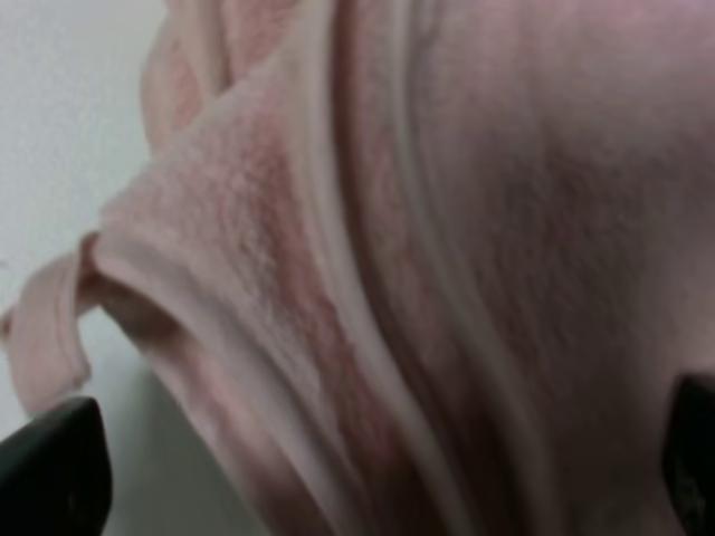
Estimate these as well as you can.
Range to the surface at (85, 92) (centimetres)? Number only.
13.4
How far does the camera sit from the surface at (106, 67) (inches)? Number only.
5.3
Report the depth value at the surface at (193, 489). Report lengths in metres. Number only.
0.137
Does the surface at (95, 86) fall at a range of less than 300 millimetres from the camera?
Yes.
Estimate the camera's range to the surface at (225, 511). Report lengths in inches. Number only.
5.5
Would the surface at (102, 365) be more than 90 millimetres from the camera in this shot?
Yes.
